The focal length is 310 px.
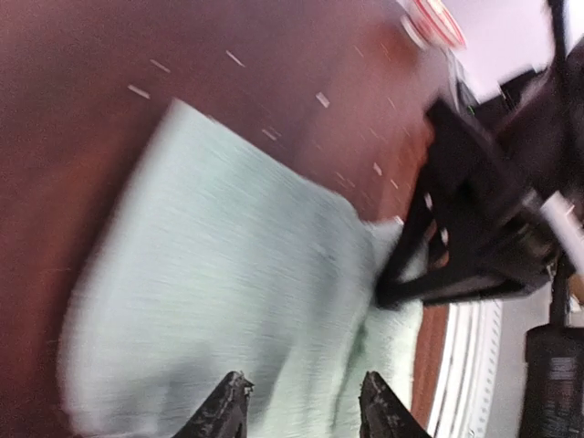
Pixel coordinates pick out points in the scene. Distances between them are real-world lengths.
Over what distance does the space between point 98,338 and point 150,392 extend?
30mm

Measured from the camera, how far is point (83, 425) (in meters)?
0.082

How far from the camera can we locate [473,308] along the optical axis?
26.8 centimetres

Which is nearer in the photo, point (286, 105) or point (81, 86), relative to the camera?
point (81, 86)

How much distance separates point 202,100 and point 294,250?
0.094m

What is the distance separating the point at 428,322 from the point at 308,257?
0.124 m

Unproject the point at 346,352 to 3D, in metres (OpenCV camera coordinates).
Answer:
(0.026, 0.069, 0.159)

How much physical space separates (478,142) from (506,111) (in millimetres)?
351

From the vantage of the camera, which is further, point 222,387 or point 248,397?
point 248,397

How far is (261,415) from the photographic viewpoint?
0.121 metres

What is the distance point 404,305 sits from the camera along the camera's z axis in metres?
0.186

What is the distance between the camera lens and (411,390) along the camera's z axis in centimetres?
19.0

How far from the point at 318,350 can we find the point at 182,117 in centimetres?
13.5

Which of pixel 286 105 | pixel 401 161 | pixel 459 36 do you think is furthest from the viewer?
pixel 459 36

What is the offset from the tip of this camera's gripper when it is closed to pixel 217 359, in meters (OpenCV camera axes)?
(-0.036, 0.003, 0.027)

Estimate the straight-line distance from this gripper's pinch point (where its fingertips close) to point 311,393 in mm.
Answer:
56

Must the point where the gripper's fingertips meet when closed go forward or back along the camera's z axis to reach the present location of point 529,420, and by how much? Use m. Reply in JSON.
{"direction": "back", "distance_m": 0.028}

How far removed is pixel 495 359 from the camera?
27.9 cm

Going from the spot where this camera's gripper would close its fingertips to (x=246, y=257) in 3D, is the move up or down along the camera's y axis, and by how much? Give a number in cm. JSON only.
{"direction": "up", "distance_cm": 3.9}

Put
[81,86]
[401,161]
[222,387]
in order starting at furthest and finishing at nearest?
[401,161]
[81,86]
[222,387]

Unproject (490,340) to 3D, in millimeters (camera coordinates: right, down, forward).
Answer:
(208, 123, 276)

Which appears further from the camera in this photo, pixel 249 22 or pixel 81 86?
pixel 249 22

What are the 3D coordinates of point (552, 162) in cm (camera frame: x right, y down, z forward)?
(9.0, -2.3, 8.2)

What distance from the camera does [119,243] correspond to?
109 mm

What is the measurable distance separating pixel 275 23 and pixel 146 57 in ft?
0.373

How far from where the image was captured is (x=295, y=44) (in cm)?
20.7

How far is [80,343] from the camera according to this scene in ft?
0.299
